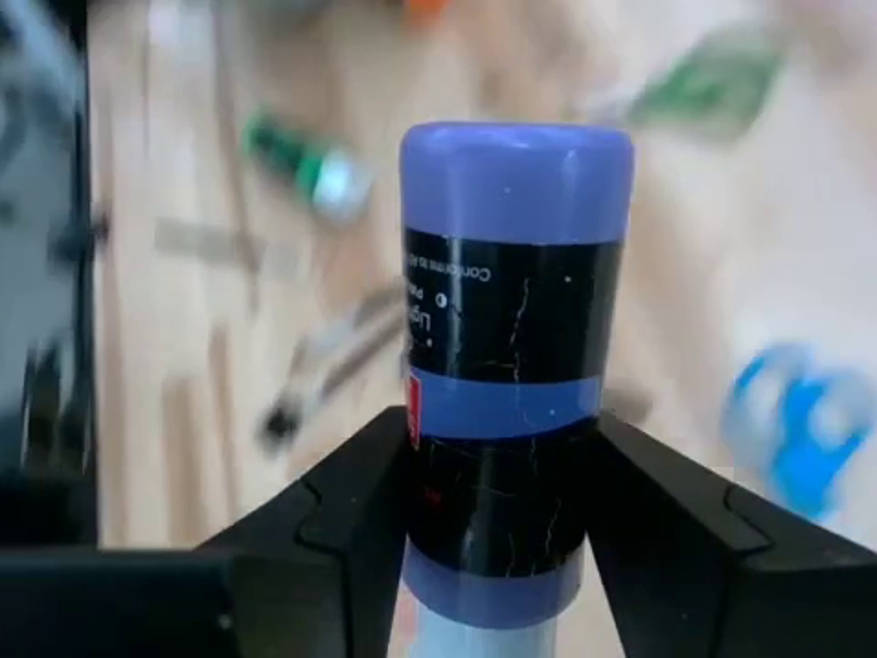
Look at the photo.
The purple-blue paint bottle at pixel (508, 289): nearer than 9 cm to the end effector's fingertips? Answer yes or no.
yes

